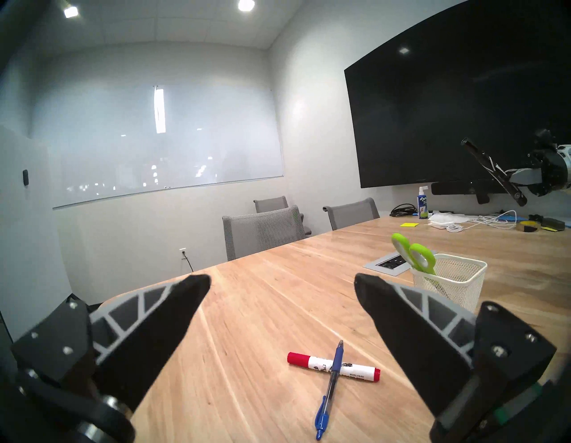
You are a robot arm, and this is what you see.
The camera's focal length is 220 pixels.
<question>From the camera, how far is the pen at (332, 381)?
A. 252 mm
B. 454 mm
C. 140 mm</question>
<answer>A</answer>
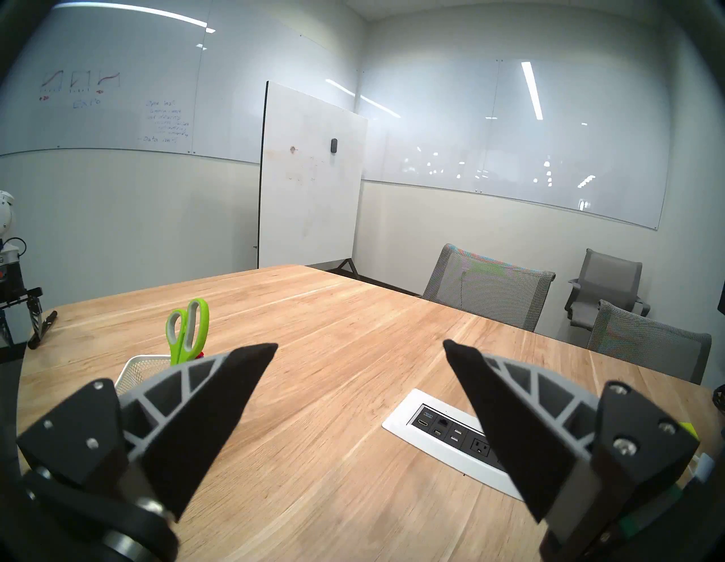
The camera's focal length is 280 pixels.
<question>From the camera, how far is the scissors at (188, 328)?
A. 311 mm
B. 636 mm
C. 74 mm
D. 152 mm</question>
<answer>A</answer>
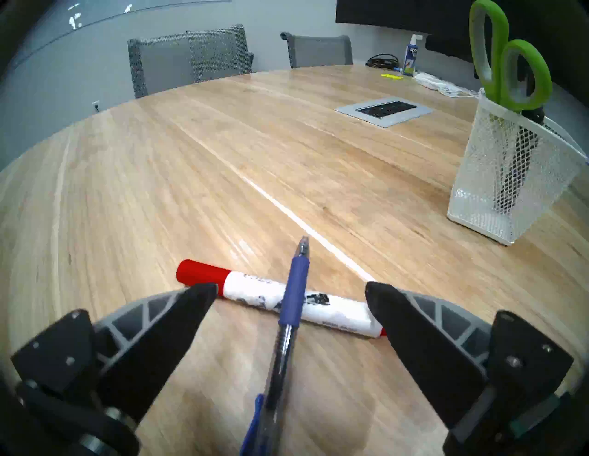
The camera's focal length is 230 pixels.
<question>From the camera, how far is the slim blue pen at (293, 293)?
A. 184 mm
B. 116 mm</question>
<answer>B</answer>
